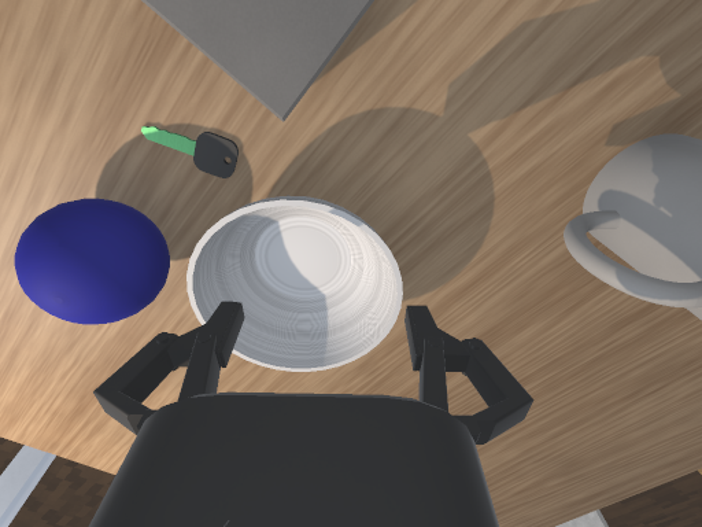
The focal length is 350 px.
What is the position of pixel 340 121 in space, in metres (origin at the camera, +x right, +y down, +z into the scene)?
(-0.005, -0.075, 0.186)

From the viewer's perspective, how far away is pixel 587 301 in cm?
25.7

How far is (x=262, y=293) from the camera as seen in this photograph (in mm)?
233

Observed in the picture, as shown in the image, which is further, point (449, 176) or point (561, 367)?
point (561, 367)

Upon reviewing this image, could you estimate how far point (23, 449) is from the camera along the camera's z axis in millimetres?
1369

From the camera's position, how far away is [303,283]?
0.776ft

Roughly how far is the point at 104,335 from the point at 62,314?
10.8cm

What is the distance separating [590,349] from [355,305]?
0.202m

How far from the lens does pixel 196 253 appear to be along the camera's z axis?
174 mm

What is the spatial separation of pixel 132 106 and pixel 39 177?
0.073m

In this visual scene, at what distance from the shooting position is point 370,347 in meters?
0.213

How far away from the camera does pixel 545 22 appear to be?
0.543ft

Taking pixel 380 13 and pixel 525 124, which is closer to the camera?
pixel 380 13

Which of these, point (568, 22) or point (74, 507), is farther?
point (74, 507)

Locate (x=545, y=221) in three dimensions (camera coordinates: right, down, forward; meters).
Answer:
(0.122, -0.026, 0.221)

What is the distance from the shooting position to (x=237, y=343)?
21.4cm

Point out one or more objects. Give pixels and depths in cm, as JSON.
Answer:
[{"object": "mug", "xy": [646, 223], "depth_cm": 17.1}, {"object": "ball", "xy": [92, 261], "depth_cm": 16.0}, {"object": "bowl", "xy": [298, 282], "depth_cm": 23.6}, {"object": "key", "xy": [200, 148], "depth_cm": 18.9}]

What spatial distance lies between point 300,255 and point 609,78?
0.192 m
